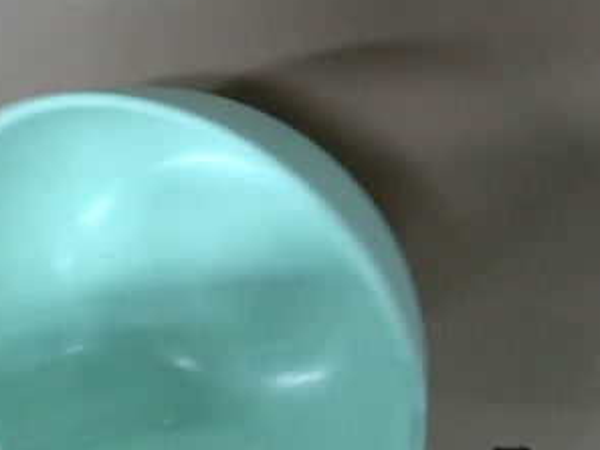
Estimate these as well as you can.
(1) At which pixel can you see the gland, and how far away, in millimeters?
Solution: This photo doesn't show any gland.
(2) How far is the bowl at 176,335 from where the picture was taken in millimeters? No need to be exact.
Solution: 241 millimeters
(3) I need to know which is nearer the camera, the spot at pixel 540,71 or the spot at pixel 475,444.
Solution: the spot at pixel 540,71
